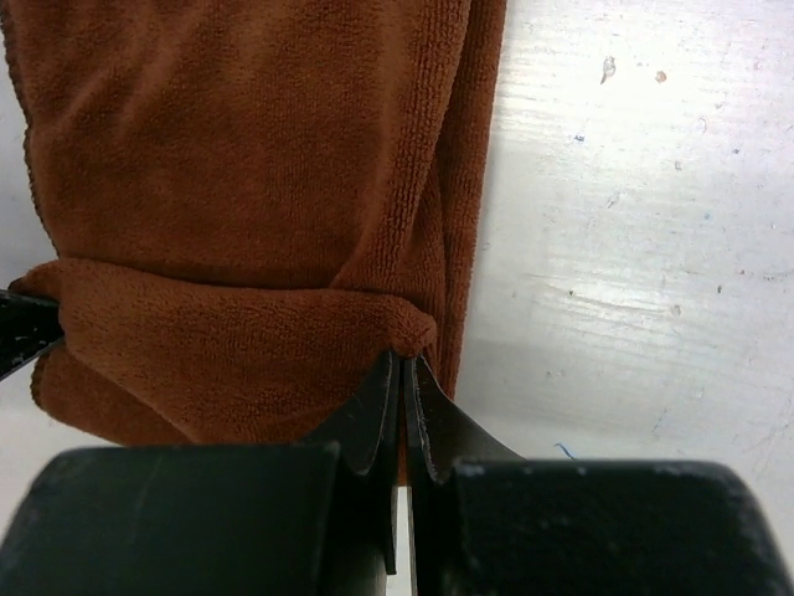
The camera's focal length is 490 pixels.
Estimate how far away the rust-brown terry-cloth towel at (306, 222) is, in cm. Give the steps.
True span: about 15.1 cm
Opposite edges: (42, 222), (477, 222)
Span in the image = 477 - 42 = 435 px
Distance = focal length * true span / span in the image = 490 * 15.1 / 435 = 17.0 cm
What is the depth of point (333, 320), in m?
0.15
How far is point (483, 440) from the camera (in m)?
0.08
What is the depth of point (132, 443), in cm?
18.1
